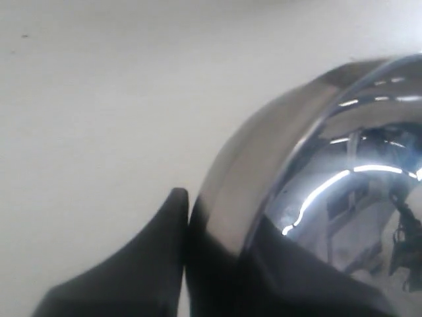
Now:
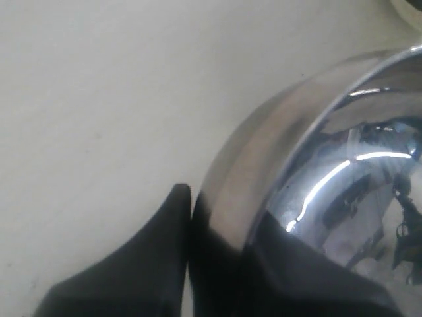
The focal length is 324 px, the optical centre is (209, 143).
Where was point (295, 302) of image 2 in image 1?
on the gripper
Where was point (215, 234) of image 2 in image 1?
on the gripper
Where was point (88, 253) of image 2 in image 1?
hidden
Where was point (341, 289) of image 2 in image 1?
on the gripper
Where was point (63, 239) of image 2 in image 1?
hidden
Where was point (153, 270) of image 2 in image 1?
on the gripper
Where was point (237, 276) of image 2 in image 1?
on the gripper
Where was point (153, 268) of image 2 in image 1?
on the gripper
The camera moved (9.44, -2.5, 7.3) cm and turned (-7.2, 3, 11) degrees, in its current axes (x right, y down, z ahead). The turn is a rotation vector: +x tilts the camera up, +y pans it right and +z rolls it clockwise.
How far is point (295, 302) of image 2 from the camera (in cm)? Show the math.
Same point in image 1: it moves with the camera, so can't triangulate
Depth by eye ≈ 5.0 cm
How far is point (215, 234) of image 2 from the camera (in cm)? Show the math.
Same point in image 1: it moves with the camera, so can't triangulate
Depth by eye ≈ 8.7 cm
